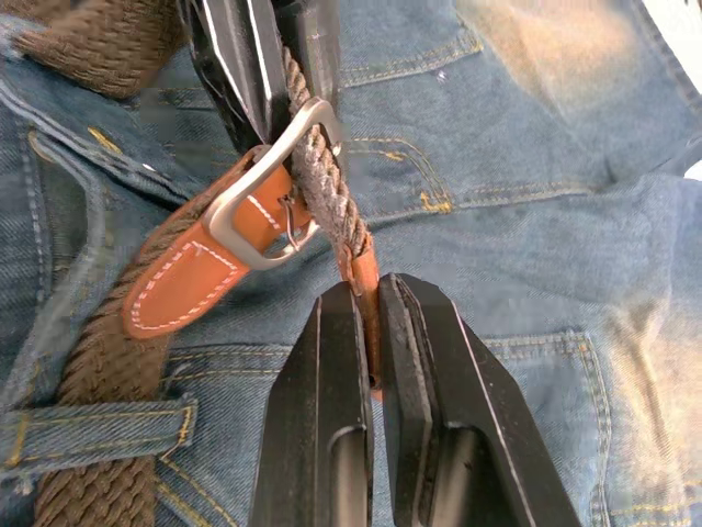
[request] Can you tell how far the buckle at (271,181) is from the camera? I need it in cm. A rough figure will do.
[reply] roughly 10 cm
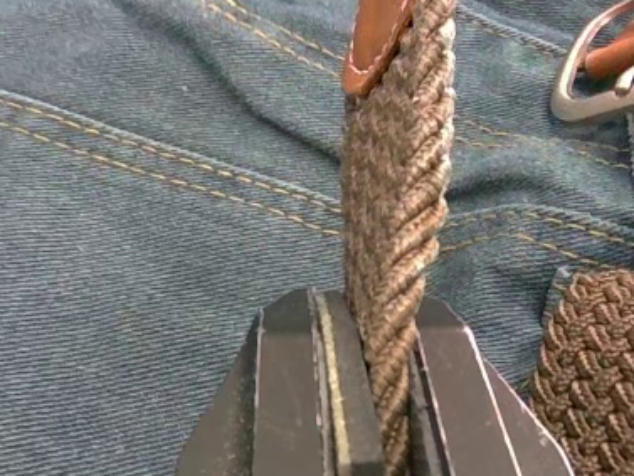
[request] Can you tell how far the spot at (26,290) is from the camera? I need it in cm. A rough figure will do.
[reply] roughly 13 cm
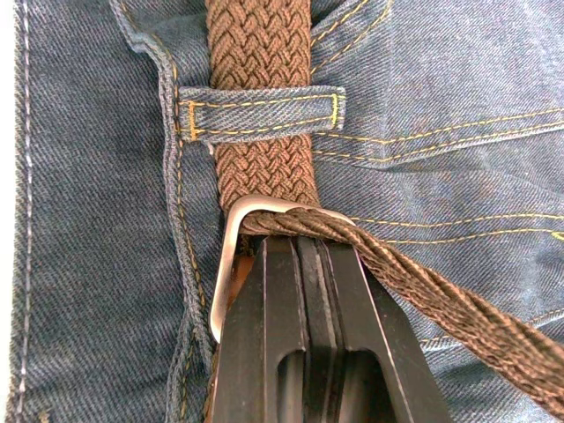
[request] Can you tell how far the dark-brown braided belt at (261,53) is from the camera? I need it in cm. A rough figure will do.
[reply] roughly 9 cm
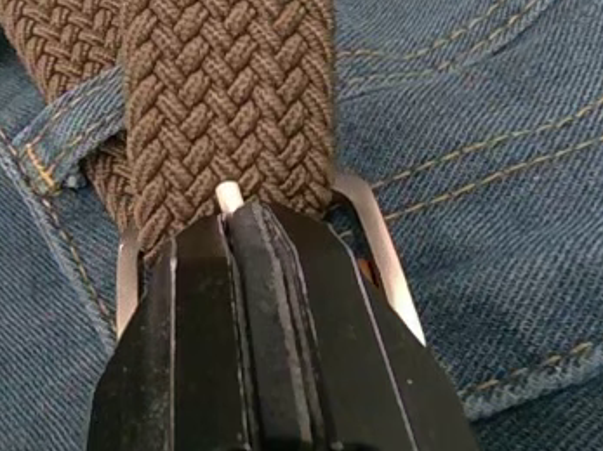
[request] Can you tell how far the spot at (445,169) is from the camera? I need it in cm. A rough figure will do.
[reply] roughly 12 cm
